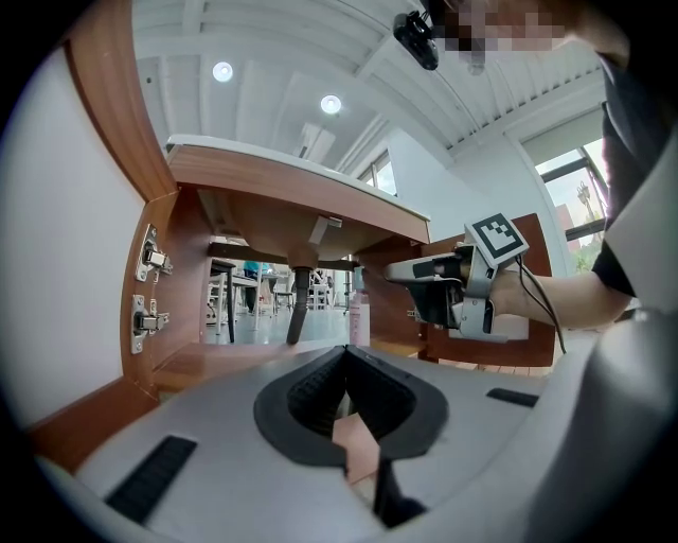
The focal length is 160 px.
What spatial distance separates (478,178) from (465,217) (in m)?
0.624

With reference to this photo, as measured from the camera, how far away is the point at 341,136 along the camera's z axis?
411.3 cm

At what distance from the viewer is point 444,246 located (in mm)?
341

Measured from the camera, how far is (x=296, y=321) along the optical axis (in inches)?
15.16

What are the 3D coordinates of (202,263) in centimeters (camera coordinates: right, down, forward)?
(-39.0, -1.1, 36.9)

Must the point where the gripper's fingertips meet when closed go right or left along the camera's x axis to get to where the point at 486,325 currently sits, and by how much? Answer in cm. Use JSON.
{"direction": "right", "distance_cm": 16.6}

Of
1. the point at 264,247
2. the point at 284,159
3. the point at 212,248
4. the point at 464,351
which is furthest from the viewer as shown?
the point at 212,248

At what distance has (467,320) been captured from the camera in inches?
6.17

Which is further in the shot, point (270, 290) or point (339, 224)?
point (270, 290)

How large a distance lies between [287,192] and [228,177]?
0.089m

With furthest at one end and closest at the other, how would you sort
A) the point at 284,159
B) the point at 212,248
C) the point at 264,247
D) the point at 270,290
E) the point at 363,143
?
the point at 363,143
the point at 270,290
the point at 212,248
the point at 264,247
the point at 284,159

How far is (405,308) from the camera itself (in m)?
0.441

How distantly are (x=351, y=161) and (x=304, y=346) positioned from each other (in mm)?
5489

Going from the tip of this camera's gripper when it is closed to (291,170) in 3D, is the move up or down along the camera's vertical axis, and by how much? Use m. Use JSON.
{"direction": "up", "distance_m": 0.213}

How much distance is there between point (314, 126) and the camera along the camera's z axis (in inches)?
143.45

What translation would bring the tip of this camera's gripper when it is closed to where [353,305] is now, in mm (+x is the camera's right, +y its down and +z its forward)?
(19, 32, 237)

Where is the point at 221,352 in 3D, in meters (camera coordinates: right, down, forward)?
(-0.249, 0.178, 0.265)

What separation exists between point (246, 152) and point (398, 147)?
4162mm

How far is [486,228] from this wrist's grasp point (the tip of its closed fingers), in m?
0.202

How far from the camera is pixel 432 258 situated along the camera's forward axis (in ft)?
0.630

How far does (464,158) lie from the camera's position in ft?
5.997

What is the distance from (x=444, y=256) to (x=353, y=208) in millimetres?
174

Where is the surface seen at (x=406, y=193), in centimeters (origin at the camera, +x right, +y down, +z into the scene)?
(129.6, -147.8, 290.1)

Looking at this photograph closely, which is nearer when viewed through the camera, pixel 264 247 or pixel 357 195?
pixel 357 195

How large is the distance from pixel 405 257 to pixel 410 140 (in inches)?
150.14

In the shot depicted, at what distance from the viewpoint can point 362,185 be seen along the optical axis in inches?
11.96

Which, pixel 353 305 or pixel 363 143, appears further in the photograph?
pixel 363 143
